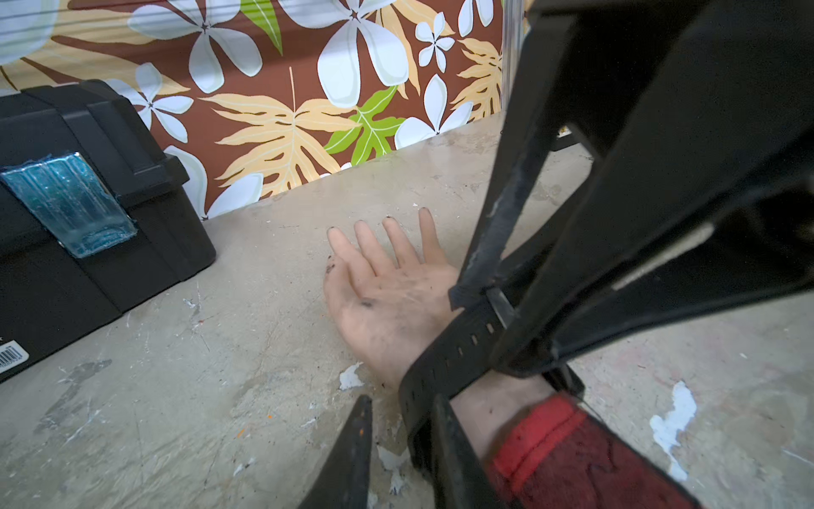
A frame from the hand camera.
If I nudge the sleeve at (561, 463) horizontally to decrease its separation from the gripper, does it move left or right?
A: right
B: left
B
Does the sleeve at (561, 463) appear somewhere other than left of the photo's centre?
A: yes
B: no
A
